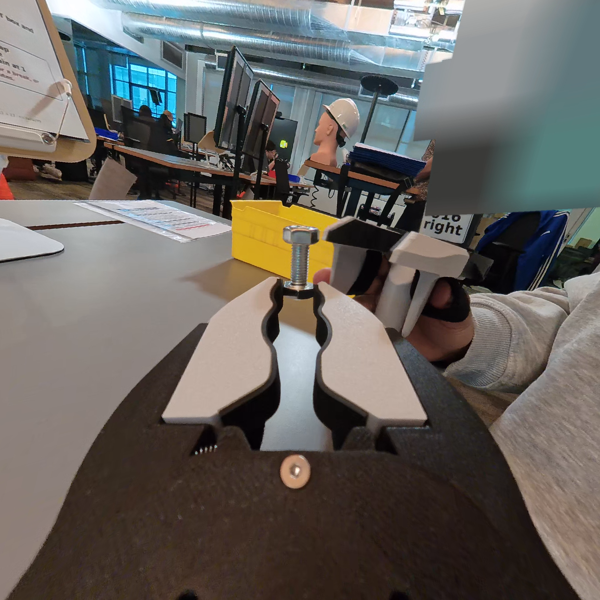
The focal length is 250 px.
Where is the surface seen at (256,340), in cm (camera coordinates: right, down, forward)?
(-1.5, 1.4, 8.7)

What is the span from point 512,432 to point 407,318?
0.16 meters

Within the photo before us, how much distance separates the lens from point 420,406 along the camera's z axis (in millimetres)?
66

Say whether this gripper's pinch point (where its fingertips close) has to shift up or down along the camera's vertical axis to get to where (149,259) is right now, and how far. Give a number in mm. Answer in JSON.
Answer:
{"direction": "up", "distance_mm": 55}

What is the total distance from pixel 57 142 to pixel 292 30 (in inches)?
219.77

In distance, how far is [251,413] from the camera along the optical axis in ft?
0.23

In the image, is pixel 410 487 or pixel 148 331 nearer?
pixel 410 487

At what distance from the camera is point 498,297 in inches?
11.90

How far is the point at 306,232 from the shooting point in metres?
0.13

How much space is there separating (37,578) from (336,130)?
74.56 inches

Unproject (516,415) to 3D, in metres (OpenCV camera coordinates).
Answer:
(0.185, 0.099, 0.215)

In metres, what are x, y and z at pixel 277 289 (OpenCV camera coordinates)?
(-0.011, -0.005, 0.120)

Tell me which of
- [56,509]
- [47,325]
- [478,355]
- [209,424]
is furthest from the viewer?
[478,355]

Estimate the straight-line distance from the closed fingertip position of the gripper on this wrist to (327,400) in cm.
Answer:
8.3

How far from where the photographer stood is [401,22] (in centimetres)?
339.5

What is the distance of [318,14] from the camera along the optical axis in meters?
3.64

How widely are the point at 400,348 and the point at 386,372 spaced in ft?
0.04

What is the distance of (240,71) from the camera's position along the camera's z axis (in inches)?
37.85

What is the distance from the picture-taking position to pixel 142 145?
3.02 metres

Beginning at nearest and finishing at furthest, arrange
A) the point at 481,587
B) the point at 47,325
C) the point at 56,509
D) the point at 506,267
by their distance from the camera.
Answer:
the point at 481,587, the point at 56,509, the point at 47,325, the point at 506,267

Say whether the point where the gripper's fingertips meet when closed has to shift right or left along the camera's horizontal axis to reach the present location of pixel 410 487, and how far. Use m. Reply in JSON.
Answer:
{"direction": "right", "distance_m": 0.022}

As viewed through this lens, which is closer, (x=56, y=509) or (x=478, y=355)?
(x=56, y=509)

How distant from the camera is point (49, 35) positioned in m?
0.30

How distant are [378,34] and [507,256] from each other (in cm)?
377.7

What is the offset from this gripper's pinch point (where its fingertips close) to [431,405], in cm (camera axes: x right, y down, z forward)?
(3.6, 3.7, -7.8)

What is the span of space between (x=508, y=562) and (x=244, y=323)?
0.273 ft

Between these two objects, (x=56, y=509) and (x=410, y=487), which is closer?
(x=410, y=487)
